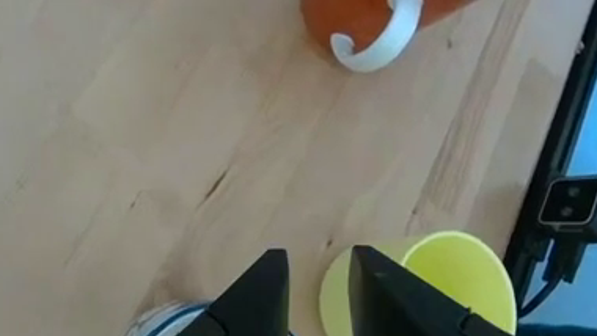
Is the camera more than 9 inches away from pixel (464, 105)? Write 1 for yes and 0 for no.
1
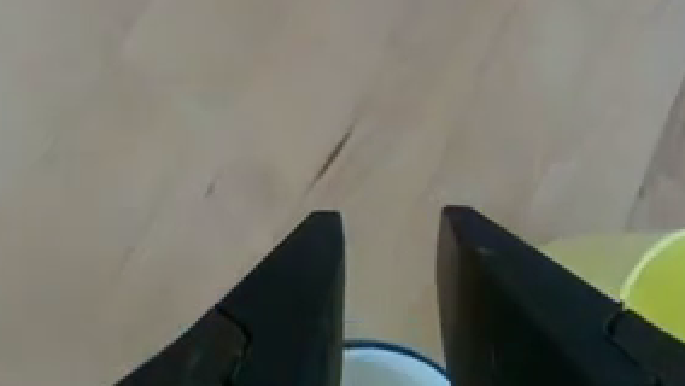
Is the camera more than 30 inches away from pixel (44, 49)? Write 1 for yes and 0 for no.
0
